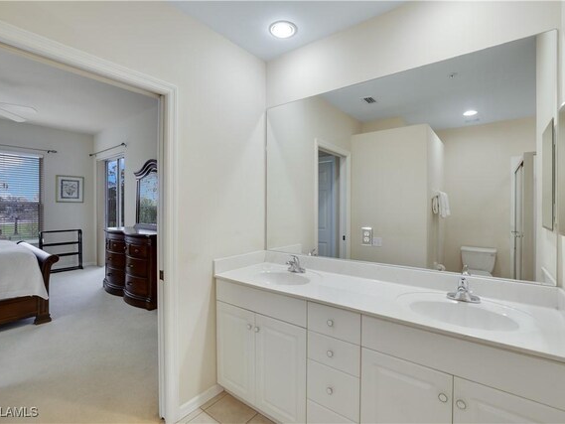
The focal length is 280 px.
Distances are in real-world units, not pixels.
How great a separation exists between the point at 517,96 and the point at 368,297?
132 cm

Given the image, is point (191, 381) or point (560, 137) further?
point (191, 381)

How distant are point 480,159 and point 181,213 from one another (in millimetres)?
1809

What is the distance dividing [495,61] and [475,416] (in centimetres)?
170

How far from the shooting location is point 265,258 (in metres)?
2.40

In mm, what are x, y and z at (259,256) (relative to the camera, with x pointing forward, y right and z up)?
(2355, -191, -379)

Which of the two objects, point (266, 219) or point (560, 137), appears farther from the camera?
point (266, 219)

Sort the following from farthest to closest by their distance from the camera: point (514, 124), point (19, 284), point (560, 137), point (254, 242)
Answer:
1. point (19, 284)
2. point (254, 242)
3. point (514, 124)
4. point (560, 137)

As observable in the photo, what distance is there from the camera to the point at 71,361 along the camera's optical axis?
7.82 ft

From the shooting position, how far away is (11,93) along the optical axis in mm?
3605

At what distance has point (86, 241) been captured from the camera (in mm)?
5791

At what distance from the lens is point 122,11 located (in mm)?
1518

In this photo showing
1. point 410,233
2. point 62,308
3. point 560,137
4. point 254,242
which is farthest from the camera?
point 62,308

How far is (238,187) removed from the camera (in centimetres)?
217

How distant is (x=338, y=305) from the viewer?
4.46 ft

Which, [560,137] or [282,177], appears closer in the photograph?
[560,137]

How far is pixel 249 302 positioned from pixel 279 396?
552 millimetres

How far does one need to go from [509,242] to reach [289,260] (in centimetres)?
140

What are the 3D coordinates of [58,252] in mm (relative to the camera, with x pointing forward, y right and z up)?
(5417, -4309, -785)

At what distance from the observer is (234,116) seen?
2132 mm

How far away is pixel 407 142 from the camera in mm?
1793

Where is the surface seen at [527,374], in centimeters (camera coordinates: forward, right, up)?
(94, 85, -56)

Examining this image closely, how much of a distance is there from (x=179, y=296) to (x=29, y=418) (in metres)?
1.20
